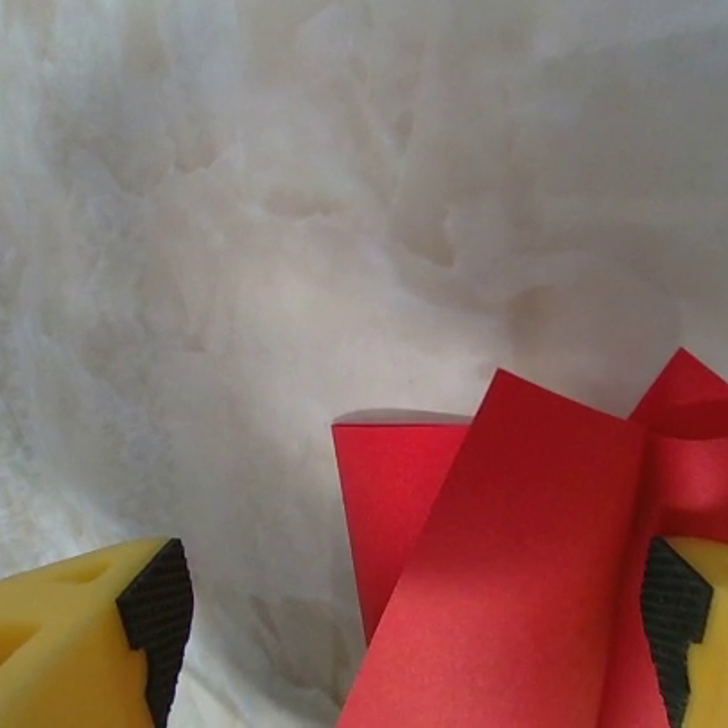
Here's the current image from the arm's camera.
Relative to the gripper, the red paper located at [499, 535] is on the right.
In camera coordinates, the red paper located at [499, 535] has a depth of 0.091 metres.
